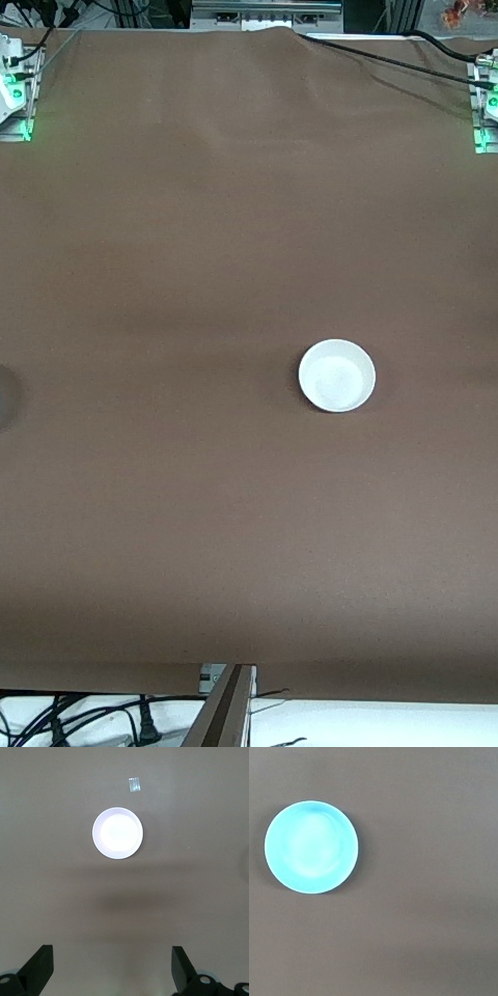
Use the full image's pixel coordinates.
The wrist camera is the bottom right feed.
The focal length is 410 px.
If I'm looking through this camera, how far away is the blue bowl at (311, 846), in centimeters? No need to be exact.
Looks like 56 centimeters.

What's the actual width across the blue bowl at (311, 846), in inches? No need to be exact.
5 inches, roughly.

